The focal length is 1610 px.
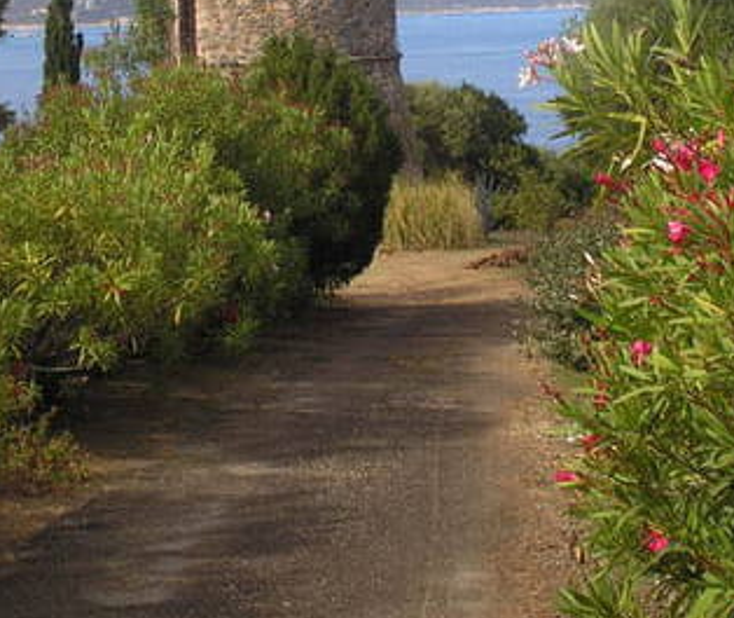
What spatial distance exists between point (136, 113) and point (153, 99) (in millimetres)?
699

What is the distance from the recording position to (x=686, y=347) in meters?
4.30

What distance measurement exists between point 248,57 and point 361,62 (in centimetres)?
183

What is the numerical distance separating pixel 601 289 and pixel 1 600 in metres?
3.68

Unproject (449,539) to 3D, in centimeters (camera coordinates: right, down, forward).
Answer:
(41, 115, 830)

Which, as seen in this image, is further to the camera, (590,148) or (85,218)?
(85,218)

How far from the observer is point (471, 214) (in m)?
24.3

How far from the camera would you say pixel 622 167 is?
487 cm

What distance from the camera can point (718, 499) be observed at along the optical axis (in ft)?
14.4

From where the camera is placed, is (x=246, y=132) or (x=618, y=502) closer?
(x=618, y=502)

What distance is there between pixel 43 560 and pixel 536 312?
22.8ft

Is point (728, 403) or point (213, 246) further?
point (213, 246)

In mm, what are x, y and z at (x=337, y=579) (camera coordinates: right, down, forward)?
(-138, 1229, 7572)

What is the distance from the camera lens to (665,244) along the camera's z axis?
449cm

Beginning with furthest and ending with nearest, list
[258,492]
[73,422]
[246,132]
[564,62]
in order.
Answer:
1. [246,132]
2. [73,422]
3. [258,492]
4. [564,62]

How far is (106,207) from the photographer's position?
33.3 feet

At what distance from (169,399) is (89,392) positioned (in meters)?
0.61

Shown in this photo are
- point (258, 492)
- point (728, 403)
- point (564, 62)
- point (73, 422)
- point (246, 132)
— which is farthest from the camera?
point (246, 132)

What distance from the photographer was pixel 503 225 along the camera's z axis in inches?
1078

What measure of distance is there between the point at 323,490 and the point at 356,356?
5070 mm

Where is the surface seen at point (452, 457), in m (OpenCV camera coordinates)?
(0.53, 0.91, 10.20)

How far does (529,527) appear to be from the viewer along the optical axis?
8501 millimetres

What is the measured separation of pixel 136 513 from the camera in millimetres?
8907
